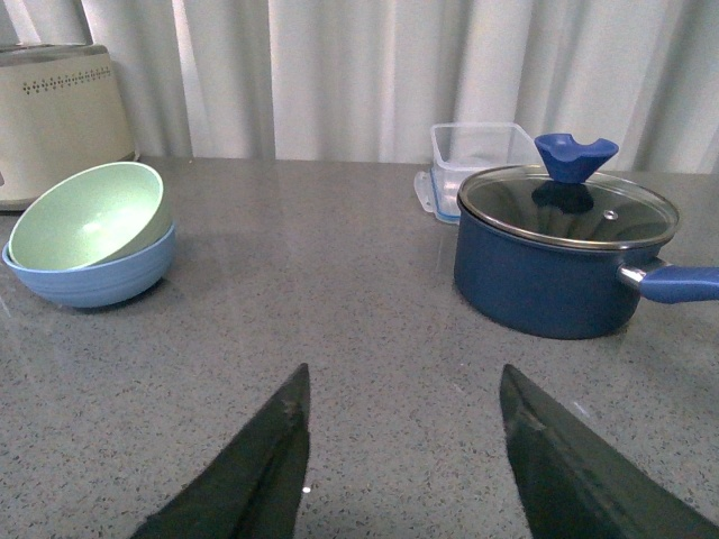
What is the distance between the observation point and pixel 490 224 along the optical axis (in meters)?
0.336

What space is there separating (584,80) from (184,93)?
62.6 centimetres

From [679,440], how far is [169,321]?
14.67 inches

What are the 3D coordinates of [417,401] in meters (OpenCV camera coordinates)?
(0.038, 0.084, 0.295)

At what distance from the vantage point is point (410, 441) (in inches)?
10.52

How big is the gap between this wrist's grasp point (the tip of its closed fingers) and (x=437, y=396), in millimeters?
211

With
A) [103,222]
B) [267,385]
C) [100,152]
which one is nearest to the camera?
[267,385]

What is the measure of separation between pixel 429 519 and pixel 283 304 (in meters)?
0.217

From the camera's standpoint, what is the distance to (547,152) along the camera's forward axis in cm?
34.6

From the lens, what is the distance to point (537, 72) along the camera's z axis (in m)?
0.680

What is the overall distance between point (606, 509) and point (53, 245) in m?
0.460

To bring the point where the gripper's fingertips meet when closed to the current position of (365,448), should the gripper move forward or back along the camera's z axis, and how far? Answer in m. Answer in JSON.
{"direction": "forward", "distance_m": 0.163}

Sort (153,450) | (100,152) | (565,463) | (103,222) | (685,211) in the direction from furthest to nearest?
(100,152) > (685,211) > (103,222) > (153,450) > (565,463)

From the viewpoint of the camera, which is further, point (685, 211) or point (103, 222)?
point (685, 211)

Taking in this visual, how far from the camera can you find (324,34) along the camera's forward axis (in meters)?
0.680

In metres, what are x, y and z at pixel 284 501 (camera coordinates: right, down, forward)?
(-0.013, 0.040, 0.078)

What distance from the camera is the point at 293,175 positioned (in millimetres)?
695

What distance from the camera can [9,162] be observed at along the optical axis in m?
0.516

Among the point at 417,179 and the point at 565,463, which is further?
the point at 417,179

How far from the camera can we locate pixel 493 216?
0.340 metres

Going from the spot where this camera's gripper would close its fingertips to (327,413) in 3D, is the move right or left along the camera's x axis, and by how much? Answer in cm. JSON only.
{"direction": "left", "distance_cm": 2.9}

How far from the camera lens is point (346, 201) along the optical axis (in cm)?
60.2

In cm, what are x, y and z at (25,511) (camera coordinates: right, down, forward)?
(-17.5, 12.4, 23.2)

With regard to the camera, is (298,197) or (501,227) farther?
(298,197)

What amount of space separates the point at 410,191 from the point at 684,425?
17.03 inches

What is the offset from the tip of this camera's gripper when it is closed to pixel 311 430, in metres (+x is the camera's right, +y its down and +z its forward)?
(-0.038, 0.074, 0.174)

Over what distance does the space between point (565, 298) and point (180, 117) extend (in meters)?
0.688
